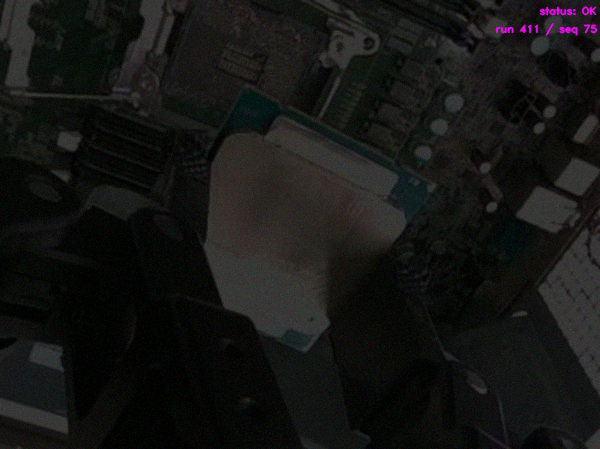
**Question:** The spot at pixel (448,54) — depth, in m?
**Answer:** roughly 0.317m

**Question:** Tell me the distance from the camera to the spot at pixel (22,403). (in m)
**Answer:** roughly 0.209m

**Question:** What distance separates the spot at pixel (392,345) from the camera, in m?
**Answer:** roughly 0.134m

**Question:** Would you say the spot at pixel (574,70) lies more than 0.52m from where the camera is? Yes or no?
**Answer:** no

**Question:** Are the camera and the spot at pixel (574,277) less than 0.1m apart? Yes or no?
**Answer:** no

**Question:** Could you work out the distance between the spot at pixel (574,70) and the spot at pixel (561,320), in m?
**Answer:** roughly 0.106m

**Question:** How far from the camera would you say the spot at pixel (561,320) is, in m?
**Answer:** roughly 0.314m

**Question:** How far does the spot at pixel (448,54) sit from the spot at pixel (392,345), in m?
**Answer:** roughly 0.211m

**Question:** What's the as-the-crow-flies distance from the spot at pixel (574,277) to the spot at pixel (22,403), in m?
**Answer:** roughly 0.233m

